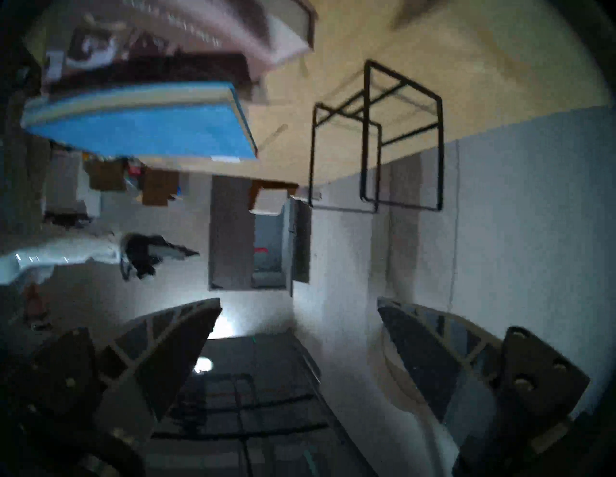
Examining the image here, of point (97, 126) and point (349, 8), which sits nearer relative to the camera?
point (349, 8)

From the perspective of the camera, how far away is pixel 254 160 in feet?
1.69

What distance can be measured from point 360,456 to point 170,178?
3826mm

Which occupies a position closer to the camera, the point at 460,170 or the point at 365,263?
the point at 460,170

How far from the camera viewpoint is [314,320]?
12.677ft

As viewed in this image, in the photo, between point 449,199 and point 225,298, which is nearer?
point 449,199

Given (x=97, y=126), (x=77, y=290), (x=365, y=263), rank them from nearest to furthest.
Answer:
(x=97, y=126) → (x=365, y=263) → (x=77, y=290)

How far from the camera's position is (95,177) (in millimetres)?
2447

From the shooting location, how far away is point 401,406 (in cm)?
158.2

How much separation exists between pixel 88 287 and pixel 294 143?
15.311ft

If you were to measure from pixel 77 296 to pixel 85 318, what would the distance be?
393mm

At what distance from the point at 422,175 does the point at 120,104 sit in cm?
187.5

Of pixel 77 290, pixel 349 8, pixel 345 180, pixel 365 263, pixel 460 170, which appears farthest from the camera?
pixel 77 290

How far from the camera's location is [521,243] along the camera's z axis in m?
0.88

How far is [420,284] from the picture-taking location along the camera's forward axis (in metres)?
1.70

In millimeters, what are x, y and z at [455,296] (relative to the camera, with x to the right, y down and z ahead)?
(990, 385, 1410)

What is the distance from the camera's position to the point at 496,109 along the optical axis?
23.9 centimetres

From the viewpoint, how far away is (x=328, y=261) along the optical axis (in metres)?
3.34

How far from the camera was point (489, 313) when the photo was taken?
100.9 cm

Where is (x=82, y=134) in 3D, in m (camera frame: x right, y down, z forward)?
(-0.265, -0.124, 0.228)

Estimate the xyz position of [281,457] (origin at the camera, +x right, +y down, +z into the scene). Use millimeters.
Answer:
(-363, 3809, 3440)

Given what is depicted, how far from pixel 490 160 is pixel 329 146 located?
108.0cm

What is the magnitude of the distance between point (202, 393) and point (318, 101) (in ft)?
7.34
